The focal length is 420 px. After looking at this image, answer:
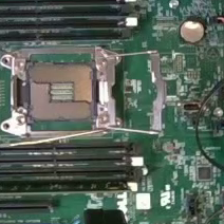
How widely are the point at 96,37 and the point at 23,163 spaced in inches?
4.85

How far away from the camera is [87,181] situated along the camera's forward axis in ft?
1.17

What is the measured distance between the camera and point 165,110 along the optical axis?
362mm

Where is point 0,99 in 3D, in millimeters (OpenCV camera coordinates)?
(-95, -10, 349)

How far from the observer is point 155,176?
36.6 centimetres

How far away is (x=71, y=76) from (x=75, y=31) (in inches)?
1.54

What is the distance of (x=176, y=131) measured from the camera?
36.4 cm

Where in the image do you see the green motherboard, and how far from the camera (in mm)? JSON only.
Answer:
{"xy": [168, 82], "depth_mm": 361}

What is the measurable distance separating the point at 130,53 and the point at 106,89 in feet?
0.12

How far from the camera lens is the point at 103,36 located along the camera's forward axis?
0.35m

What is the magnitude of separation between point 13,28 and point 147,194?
0.596 ft

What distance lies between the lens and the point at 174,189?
1.208ft

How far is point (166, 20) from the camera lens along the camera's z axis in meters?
0.36

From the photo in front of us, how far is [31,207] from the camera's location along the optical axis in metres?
0.36

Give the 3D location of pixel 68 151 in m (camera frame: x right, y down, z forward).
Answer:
(-0.038, 0.033, 0.356)
